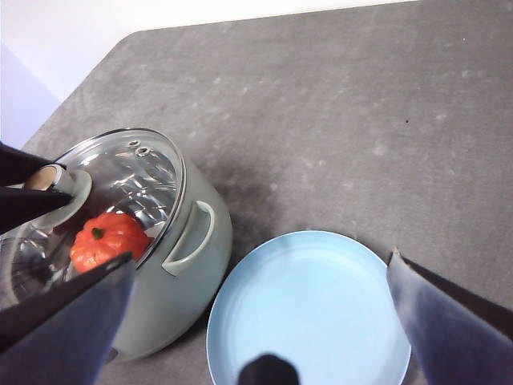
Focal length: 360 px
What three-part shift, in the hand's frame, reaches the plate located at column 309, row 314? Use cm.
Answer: Right by 4.8 cm, down by 18.0 cm, forward by 18.6 cm.
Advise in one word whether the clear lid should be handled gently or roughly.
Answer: Gently
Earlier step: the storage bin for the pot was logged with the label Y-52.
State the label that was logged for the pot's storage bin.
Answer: Y-52
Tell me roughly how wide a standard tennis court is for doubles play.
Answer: A doubles tennis court is about 11 metres (36 feet) wide.
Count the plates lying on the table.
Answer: One plate.
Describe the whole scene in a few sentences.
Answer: A light-coloured pot with a clear lid stands on a dark grey surface, with a small orange-red pumpkin seen by the lid. A pale blue round plate lies beside the pot. Parts of a gripper show at the edges of the view.
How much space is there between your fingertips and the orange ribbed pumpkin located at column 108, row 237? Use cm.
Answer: 30.9 cm.
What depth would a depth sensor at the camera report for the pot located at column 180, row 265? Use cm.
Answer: 32.3 cm.
